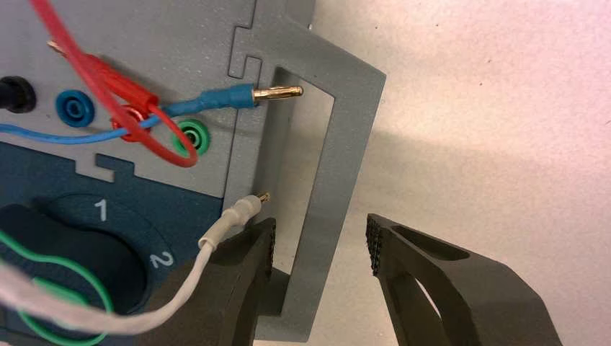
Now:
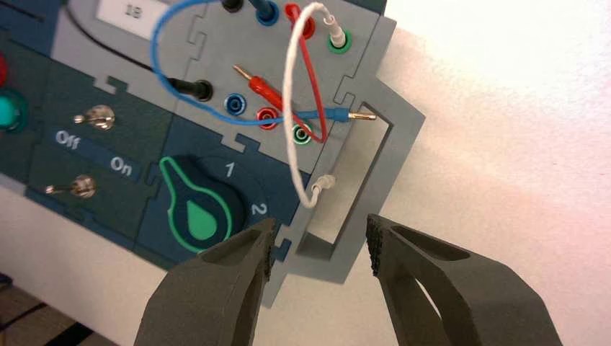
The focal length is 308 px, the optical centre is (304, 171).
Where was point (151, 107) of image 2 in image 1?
out of view
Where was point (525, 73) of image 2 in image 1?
out of view
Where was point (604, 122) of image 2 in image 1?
out of view
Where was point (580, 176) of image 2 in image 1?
[413, 40]
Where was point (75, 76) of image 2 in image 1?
out of view
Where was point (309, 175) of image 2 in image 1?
moved
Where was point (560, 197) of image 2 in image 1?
[397, 74]
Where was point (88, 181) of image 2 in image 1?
out of view
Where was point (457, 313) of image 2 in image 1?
on the gripper
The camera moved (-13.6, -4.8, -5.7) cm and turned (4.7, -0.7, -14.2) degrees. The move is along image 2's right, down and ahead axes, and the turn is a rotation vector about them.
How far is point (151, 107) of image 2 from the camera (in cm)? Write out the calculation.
Same point in image 1: out of view, so can't triangulate
Estimated depth ≈ 19.5 cm
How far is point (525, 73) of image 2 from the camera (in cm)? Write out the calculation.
Same point in image 1: out of view, so can't triangulate
Estimated depth ≈ 23.2 cm
